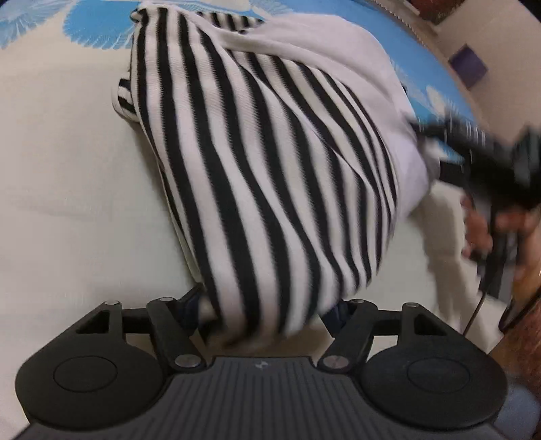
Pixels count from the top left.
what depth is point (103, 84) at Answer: 17.6 centimetres
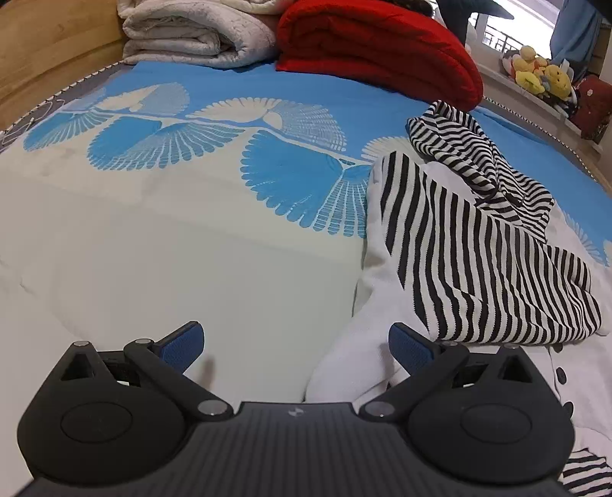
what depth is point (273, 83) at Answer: 58.6 centimetres
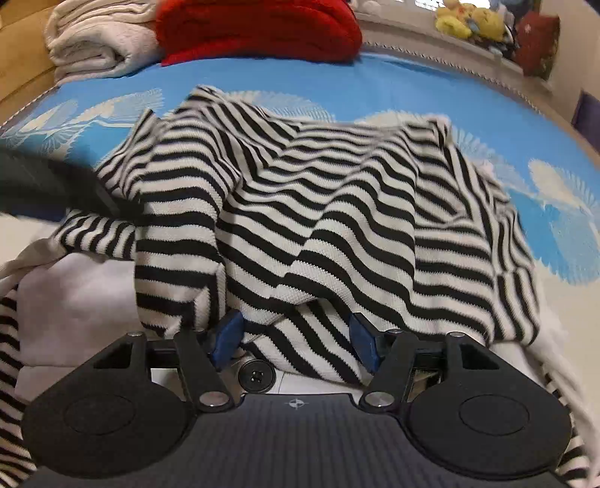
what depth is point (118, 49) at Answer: 55.3 centimetres
